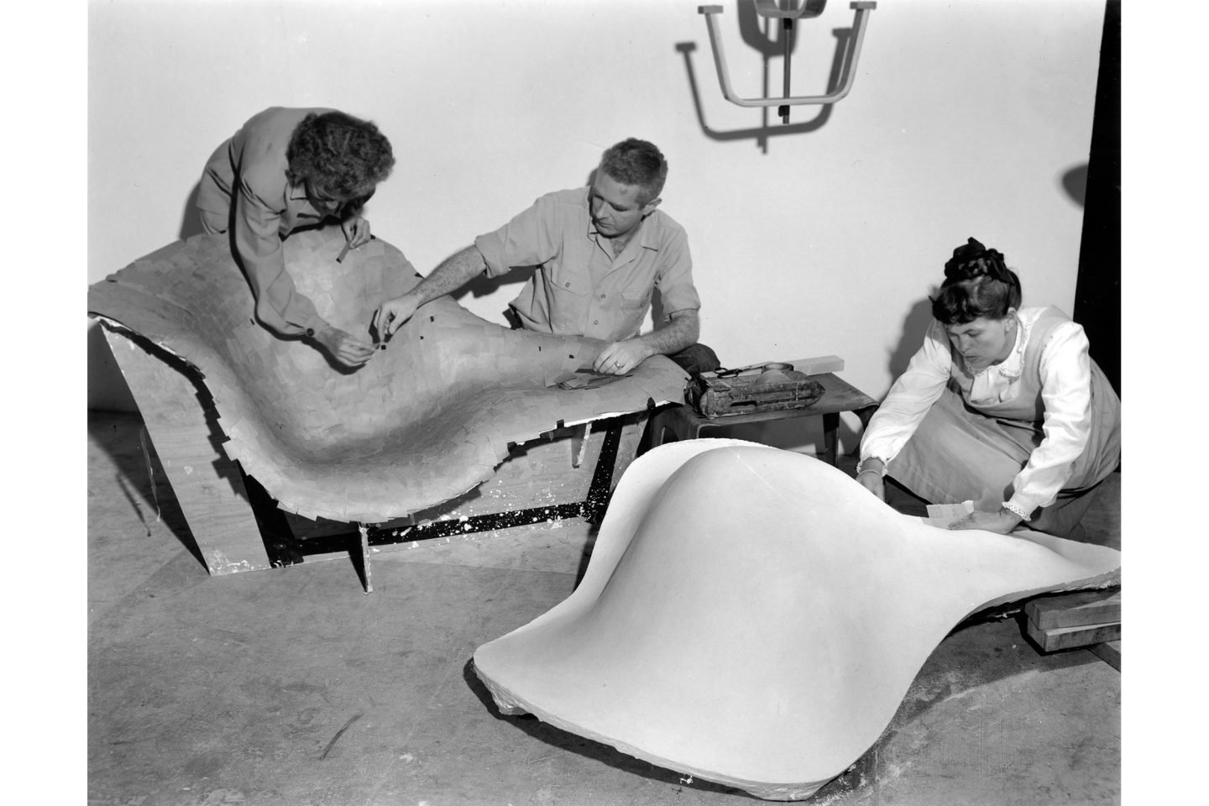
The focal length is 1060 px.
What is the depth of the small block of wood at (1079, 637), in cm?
280.7
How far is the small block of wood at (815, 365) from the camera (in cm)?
360.9
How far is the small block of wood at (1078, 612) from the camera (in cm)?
280.1
